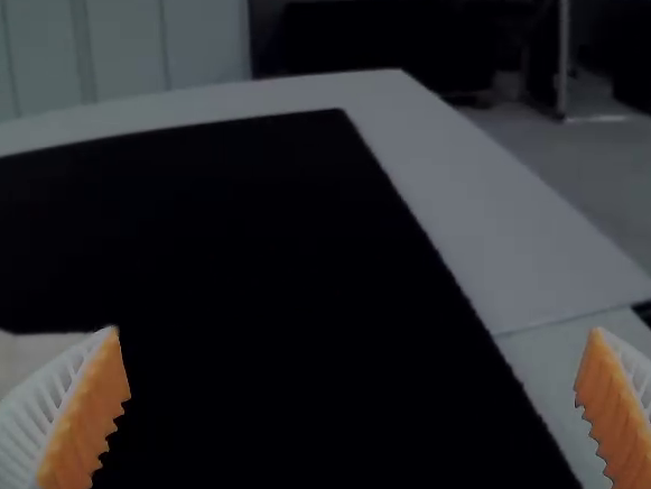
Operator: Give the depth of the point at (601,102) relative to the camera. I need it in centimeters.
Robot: 329.6 centimeters.
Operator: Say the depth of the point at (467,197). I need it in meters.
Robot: 0.645 meters.
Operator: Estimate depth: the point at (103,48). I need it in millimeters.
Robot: 3229 millimeters.
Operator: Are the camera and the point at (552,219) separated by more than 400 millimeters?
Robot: Yes.
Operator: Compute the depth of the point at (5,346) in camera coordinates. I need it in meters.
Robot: 0.412 meters.
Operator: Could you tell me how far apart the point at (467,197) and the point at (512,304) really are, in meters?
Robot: 0.194 meters.
